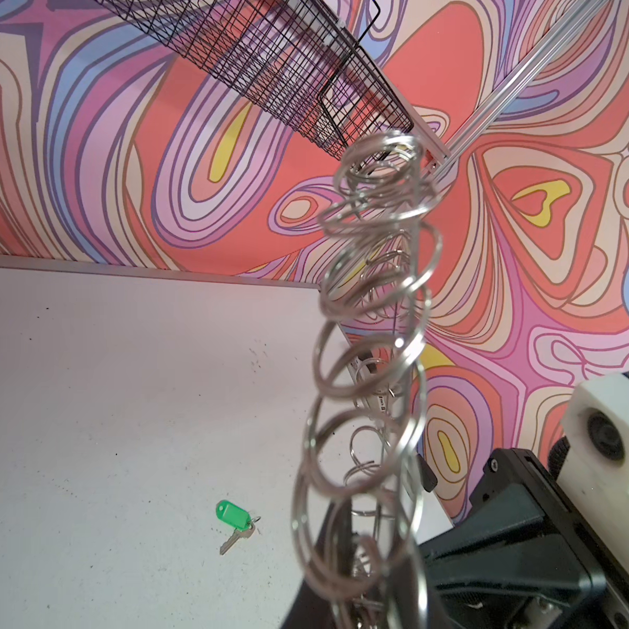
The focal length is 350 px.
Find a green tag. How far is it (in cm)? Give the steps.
Position in the image: (231, 514)
Endpoints: (216, 506), (250, 524)
Span in the image = √((250 - 216)² + (524 - 506)²) = 38 px
True span ≈ 5.0 cm
Distance = focal length · true span / span in the image = 350 · 5.0 / 38 = 46.1 cm
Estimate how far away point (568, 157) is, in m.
0.711
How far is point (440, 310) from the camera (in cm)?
85.4
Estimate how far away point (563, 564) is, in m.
0.152
